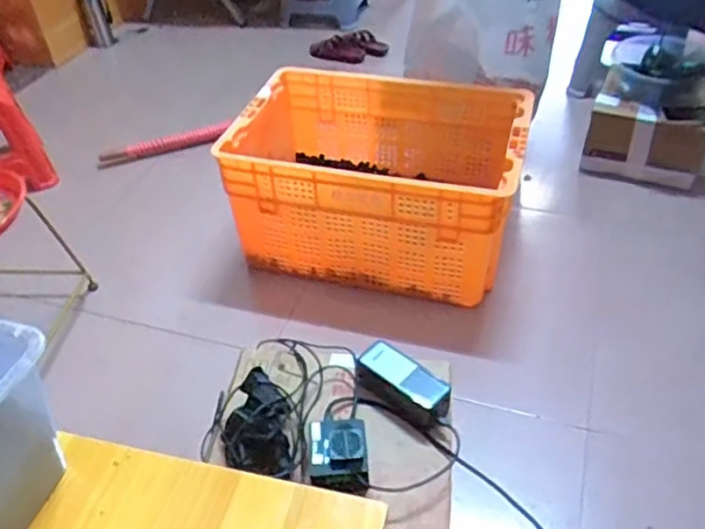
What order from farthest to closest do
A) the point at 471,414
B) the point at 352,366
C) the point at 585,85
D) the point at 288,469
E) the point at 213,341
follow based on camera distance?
the point at 585,85
the point at 213,341
the point at 471,414
the point at 352,366
the point at 288,469

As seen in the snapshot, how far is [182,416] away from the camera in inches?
46.64

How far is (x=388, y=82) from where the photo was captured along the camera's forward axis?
4.677ft

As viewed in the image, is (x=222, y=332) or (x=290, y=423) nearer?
(x=290, y=423)

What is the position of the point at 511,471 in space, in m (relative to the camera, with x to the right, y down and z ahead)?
(0.260, 0.337, 1.048)

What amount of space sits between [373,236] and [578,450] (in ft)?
1.733

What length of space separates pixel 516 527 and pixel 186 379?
0.621 meters

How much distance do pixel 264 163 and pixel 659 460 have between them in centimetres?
87.3

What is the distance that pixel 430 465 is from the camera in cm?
81.8

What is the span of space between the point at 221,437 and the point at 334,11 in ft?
7.226

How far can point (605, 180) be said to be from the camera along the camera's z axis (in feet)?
5.402

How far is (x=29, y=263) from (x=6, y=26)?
142.4cm

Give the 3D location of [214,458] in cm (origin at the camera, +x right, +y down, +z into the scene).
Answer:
(-17.7, 24.8, 82.3)

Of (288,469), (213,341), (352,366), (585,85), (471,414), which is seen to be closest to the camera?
(288,469)

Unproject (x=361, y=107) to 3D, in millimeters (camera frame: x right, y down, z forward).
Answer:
(20, -366, 1497)

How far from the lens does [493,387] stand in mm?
1147

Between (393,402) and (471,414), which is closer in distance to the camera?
(393,402)

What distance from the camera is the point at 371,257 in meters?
1.292

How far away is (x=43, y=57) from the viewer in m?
2.369

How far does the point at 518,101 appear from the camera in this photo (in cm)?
138.1

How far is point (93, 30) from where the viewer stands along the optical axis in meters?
2.481

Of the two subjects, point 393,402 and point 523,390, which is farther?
point 523,390

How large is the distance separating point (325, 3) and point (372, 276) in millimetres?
1632
